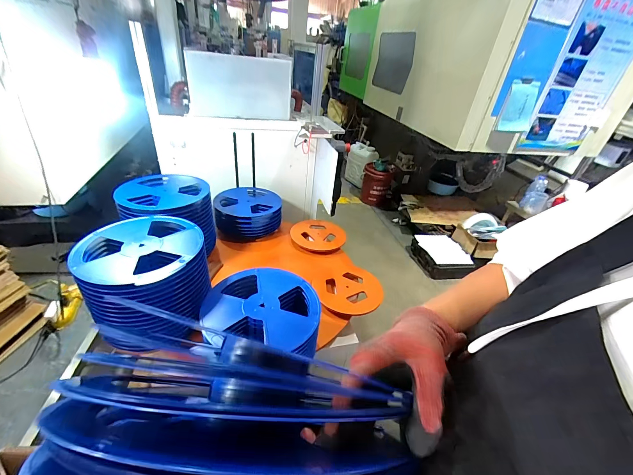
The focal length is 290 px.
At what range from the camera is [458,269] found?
2.059 metres

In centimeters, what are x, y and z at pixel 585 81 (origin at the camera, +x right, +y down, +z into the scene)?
(171.9, -99.3, 183.1)

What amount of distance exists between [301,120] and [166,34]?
0.730 meters

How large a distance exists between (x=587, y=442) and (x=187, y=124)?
159.4 cm

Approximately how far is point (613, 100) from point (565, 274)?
269.0 cm

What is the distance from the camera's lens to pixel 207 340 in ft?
2.296

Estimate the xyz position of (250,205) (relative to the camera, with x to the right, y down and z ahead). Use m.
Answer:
(-0.316, -0.151, 1.377)

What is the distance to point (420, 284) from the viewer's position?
2144 millimetres

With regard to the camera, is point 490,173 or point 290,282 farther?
point 490,173

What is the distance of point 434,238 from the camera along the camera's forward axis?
2.297 metres

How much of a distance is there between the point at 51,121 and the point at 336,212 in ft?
6.856

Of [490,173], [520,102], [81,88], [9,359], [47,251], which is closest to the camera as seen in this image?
[9,359]

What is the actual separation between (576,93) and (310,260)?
2.087 meters

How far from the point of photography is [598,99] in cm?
191.9

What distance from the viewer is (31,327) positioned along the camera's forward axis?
3.039ft

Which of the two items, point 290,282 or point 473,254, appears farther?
point 473,254

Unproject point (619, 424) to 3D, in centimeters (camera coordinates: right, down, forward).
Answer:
(15.6, 9.7, 14.8)

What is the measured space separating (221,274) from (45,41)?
1.261 m

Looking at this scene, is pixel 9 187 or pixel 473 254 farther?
pixel 473 254

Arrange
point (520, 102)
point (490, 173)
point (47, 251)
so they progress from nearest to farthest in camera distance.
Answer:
point (520, 102) < point (47, 251) < point (490, 173)

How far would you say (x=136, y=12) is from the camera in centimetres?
195.1

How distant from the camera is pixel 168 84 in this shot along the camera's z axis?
4.882ft

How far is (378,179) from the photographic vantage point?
2.858 meters
